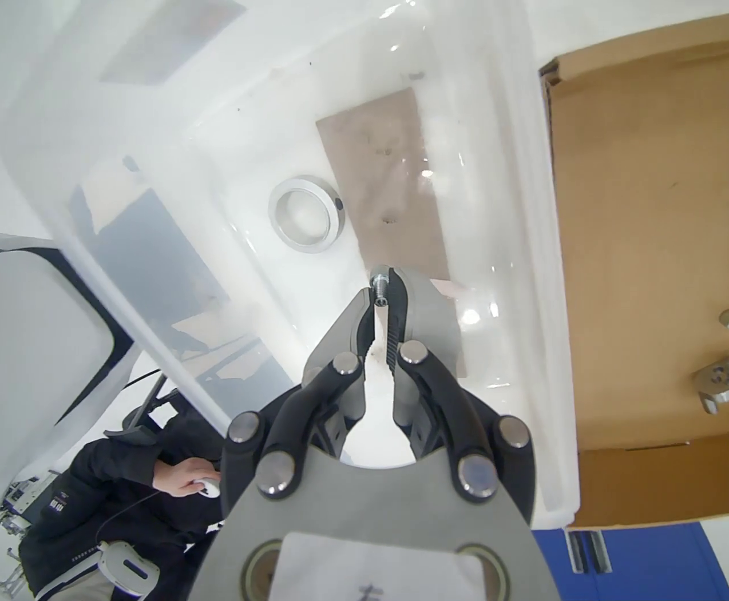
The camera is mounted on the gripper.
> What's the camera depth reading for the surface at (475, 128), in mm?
144
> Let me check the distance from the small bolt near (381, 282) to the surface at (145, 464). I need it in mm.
928
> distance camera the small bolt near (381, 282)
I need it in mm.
126
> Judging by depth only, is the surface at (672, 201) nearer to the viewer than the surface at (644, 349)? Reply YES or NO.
YES
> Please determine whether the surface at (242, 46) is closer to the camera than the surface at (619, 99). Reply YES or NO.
NO
